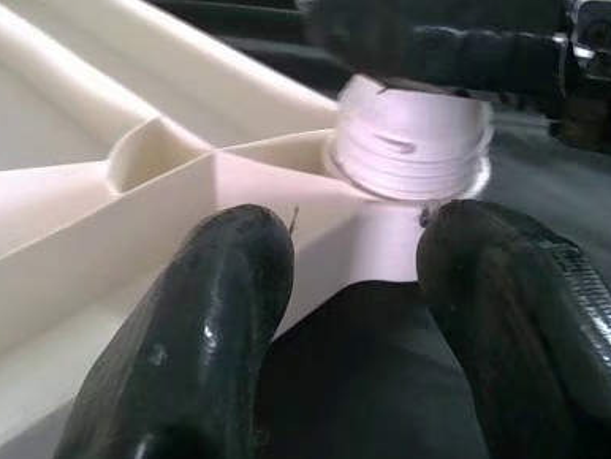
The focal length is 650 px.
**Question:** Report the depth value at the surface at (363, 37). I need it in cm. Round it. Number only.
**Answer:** 15

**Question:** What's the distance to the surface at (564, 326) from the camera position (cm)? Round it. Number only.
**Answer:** 6

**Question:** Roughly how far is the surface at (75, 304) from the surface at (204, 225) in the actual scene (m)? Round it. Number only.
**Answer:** 0.11

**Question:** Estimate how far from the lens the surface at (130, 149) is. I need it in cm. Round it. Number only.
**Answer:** 21

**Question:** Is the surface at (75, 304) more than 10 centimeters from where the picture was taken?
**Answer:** yes

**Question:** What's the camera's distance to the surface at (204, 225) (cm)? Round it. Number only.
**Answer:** 9

